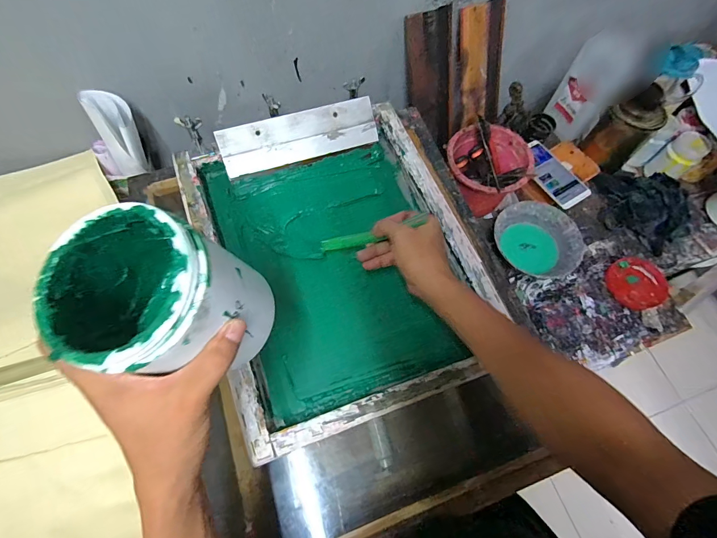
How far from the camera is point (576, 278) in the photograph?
2.318 feet

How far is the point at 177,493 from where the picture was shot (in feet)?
0.804

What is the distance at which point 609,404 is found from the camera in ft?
1.066

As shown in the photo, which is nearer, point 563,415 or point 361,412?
point 563,415

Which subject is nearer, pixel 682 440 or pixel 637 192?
pixel 637 192

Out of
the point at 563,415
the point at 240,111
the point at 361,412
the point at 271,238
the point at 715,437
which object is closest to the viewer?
the point at 563,415

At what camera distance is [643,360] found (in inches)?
57.33

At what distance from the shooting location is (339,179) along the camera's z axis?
0.589 meters

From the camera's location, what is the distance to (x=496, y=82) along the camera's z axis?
749 mm

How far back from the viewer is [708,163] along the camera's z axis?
0.759 m

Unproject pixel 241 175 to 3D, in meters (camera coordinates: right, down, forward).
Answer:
(-0.179, -0.143, 0.561)

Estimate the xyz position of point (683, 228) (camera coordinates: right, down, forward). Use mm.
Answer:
(661, -81, 744)

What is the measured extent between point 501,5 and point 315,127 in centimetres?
42.7

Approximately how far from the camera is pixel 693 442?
4.617ft

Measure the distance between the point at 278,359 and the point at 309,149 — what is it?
321 millimetres

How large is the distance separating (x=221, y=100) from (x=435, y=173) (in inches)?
15.64

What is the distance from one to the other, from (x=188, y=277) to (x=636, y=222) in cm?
86.5

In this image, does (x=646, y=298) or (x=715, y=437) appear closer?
(x=646, y=298)

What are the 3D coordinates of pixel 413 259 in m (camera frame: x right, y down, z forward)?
(0.062, -0.010, 0.407)

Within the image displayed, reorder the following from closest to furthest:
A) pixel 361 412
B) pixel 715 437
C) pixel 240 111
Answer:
pixel 361 412 < pixel 240 111 < pixel 715 437

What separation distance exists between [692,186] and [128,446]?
106.5 centimetres

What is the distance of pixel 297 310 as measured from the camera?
1.649 ft

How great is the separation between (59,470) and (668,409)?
1891mm
